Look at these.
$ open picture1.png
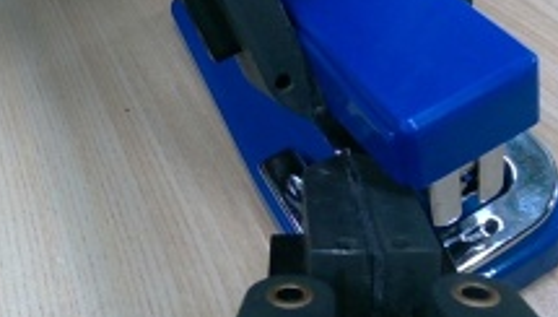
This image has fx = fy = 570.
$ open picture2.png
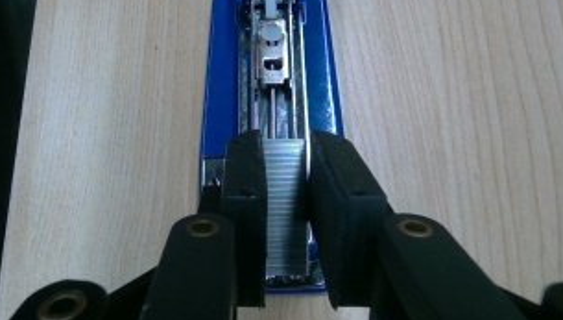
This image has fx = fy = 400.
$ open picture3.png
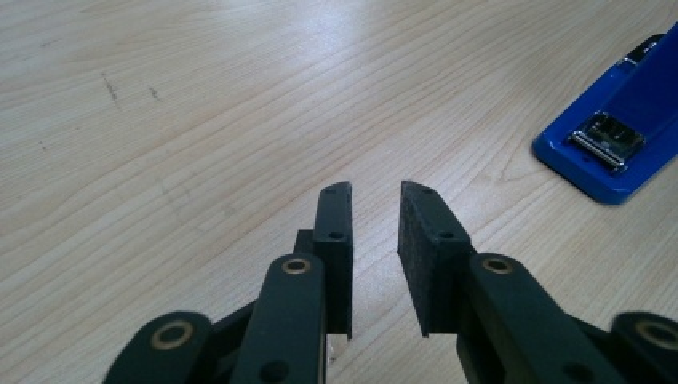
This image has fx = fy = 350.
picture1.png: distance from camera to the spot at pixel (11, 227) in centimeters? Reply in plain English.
15.3 cm or so.

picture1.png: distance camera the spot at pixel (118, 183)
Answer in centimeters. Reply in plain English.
Roughly 15.5 cm from the viewpoint.

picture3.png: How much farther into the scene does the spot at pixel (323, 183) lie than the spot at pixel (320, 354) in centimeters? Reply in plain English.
12.0 cm.

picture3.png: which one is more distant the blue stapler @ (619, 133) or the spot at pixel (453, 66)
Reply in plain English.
The spot at pixel (453, 66) is further away.

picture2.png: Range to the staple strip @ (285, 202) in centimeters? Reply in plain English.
Depth: 10.1 cm.

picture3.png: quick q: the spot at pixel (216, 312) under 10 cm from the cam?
No.

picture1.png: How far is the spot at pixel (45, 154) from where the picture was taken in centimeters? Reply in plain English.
Roughly 16.7 cm from the viewpoint.

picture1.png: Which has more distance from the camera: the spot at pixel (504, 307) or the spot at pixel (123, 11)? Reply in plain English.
The spot at pixel (123, 11) is more distant.

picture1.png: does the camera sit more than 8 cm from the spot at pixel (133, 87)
Yes.

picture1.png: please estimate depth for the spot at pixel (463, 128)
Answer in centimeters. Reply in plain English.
7.6 cm from the camera.

